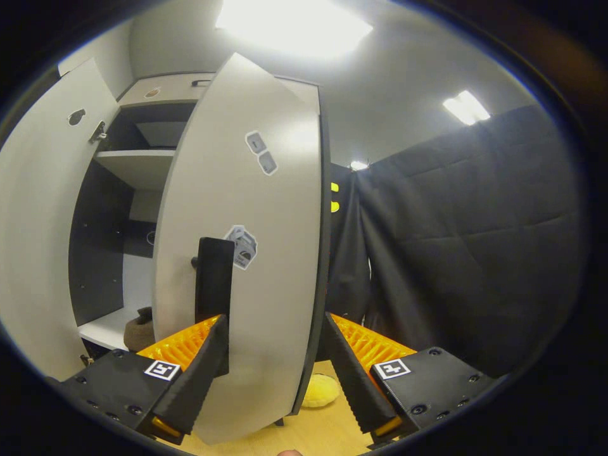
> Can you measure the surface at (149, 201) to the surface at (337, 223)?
~0.927 metres
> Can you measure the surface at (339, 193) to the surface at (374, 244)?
~0.397 metres
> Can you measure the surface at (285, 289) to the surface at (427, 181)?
~0.887 metres
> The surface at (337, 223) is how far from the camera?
~1.129 metres
